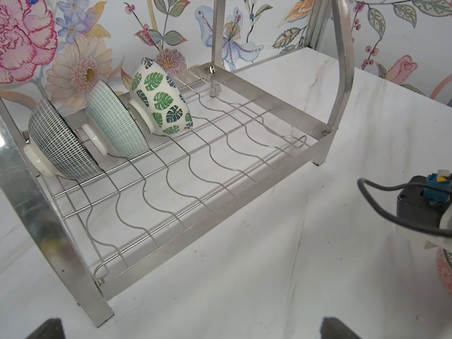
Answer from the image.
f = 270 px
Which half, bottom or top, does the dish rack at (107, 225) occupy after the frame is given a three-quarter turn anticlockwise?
Top.

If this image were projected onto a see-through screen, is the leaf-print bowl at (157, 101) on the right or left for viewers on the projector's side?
Left.

